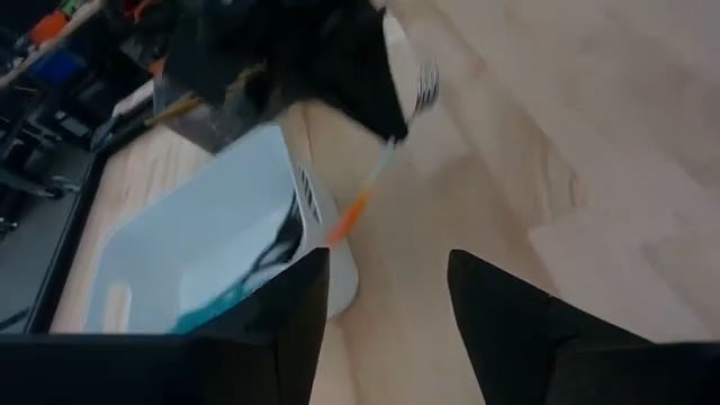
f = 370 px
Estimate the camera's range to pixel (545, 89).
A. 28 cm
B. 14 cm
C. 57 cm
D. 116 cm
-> A.
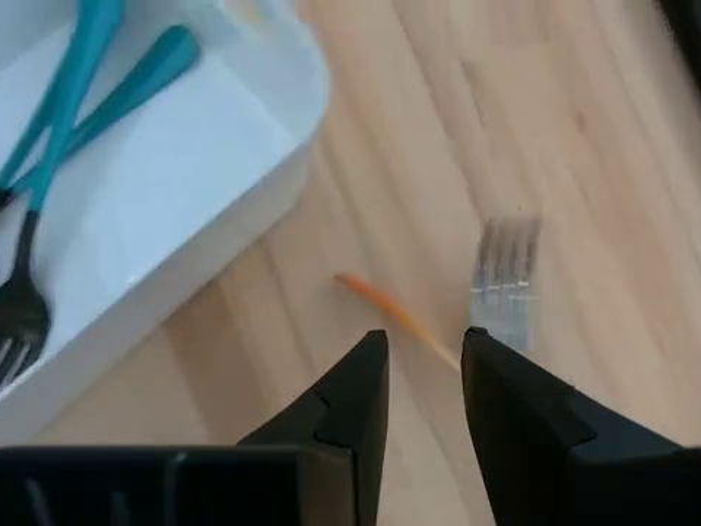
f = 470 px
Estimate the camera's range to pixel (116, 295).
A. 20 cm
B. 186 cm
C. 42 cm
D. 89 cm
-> A.
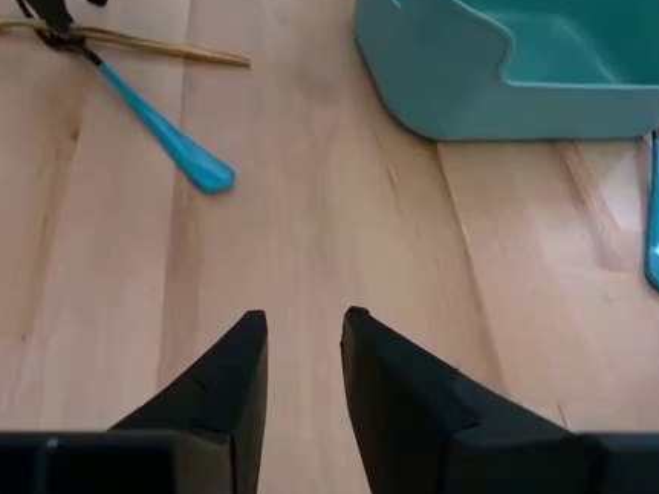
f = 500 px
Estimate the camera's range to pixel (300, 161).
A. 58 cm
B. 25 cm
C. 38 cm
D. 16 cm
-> B.
